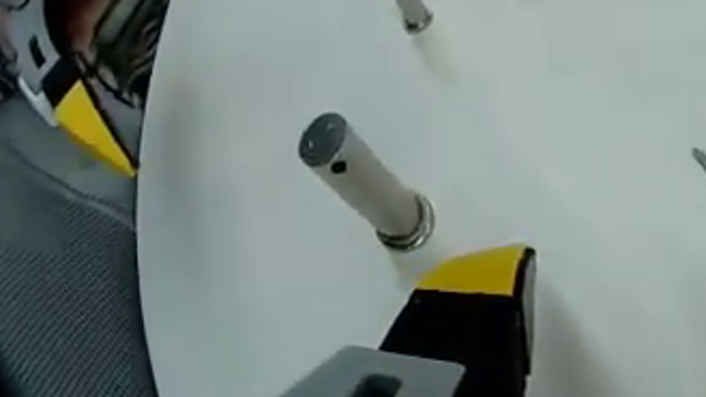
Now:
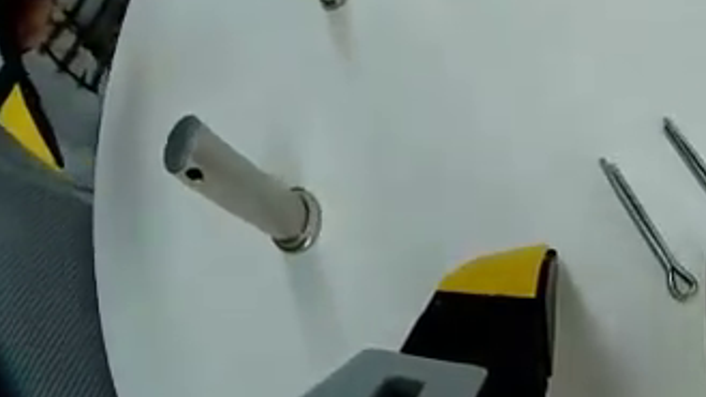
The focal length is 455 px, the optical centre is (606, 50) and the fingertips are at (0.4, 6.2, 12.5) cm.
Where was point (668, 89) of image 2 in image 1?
out of view
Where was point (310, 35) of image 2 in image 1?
[395, 56]
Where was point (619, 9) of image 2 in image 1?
[684, 31]
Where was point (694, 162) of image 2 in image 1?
out of view
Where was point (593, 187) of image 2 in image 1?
[687, 174]
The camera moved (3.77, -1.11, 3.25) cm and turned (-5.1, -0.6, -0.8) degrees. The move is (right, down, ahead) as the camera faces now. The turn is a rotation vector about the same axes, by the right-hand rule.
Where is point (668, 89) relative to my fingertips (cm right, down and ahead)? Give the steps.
Match in image 1: out of view, so can't triangulate
Depth by eye: about 16.4 cm
Right of the camera = (x - centre x) * depth / focal length = (668 - 606) * 16.4 / 455 = 2.2 cm
Down from the camera = (y - centre y) * depth / focal length = (89 - 50) * 16.4 / 455 = 1.4 cm
Offset = (right, down, depth) - fingertips = (2.2, 1.4, 16.4) - (0.4, 6.2, 12.5) = (1.8, -4.8, 3.9) cm
Between the fingers? no
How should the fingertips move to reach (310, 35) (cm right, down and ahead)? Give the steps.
Match in image 1: (395, 56)
Lens distortion: too large to triangulate
Depth by eye: about 19.5 cm
Right of the camera: about -15.0 cm
Down from the camera: about -0.8 cm
Offset = (right, down, depth) - fingertips = (-15.0, -0.8, 19.5) - (0.4, 6.2, 12.5) = (-15.4, -7.0, 7.0) cm
Between the fingers? no
